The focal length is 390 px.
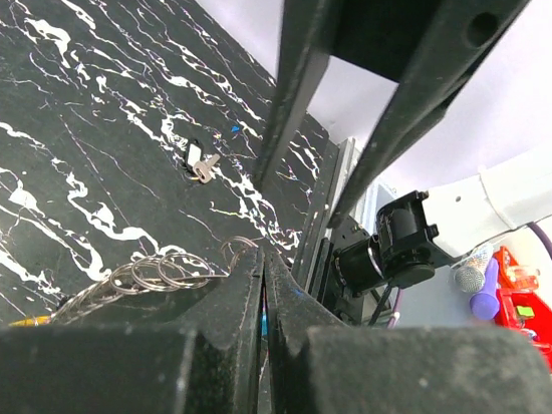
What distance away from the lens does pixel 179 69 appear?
48.8cm

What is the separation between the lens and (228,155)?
47.8 centimetres

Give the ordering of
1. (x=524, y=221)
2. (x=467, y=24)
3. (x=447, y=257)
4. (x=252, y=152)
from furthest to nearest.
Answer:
(x=252, y=152) > (x=447, y=257) > (x=524, y=221) > (x=467, y=24)

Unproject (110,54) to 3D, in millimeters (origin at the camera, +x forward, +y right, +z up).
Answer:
(422, -179, 165)

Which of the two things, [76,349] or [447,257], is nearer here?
[76,349]

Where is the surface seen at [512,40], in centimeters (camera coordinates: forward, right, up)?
(55.5, 33.3, 23.4)

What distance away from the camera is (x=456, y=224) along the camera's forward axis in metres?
0.39

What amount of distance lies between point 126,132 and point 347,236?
32.6cm

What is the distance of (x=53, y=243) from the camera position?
0.967ft

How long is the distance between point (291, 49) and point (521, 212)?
1.074 ft

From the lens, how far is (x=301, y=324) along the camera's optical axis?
7.8 centimetres

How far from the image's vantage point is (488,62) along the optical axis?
0.58m

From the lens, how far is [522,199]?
361 millimetres

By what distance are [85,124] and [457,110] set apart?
0.56 metres

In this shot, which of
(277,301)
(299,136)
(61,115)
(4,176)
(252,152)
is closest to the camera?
(277,301)

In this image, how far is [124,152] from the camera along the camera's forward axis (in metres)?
0.38

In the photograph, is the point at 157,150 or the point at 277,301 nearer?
the point at 277,301

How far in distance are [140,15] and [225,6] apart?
163mm

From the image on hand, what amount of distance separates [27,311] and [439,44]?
0.948 ft

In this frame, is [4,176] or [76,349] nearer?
[76,349]

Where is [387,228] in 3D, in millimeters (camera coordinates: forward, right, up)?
(447, 126, -24)

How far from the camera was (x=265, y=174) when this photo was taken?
153 millimetres

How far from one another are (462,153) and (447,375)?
737mm
